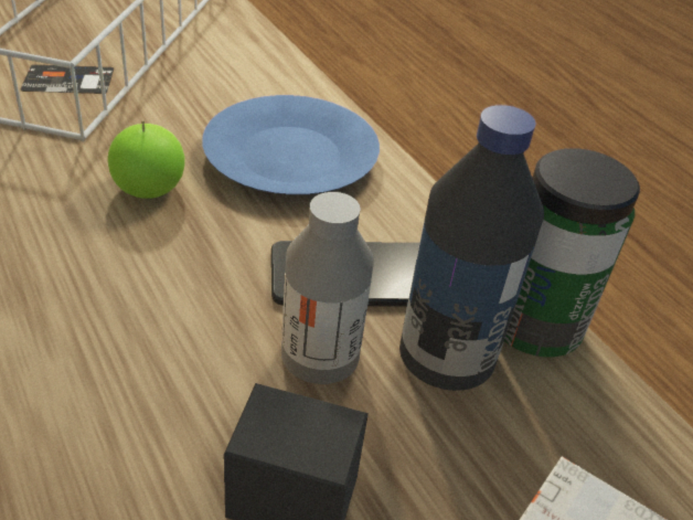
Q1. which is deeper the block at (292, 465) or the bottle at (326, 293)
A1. The bottle

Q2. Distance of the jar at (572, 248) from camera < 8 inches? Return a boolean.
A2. False

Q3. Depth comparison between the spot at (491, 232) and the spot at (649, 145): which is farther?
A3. The spot at (649, 145)

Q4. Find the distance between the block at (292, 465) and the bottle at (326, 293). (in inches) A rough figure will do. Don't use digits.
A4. Four inches

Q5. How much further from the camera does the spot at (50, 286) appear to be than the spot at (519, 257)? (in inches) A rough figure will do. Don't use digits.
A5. Four inches

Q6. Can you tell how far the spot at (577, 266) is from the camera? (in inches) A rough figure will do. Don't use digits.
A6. Twenty inches

